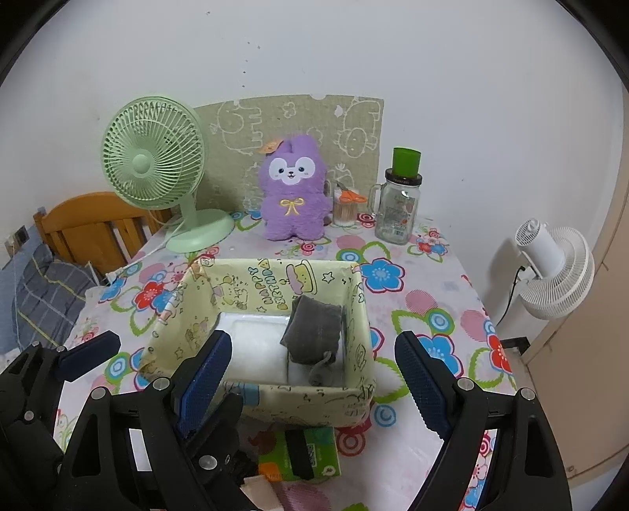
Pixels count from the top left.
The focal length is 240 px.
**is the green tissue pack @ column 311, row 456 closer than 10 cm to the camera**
No.

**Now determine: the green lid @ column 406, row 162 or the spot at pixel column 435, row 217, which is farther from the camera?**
The spot at pixel column 435, row 217 is further.

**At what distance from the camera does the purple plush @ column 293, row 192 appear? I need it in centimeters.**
The camera is 43.8 cm from the purple plush @ column 293, row 192.

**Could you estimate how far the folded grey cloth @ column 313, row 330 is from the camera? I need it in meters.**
The depth is 0.243 m.

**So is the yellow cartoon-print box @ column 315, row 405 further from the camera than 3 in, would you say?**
Yes.

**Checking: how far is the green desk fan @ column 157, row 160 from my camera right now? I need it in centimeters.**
Approximately 29.9 cm.

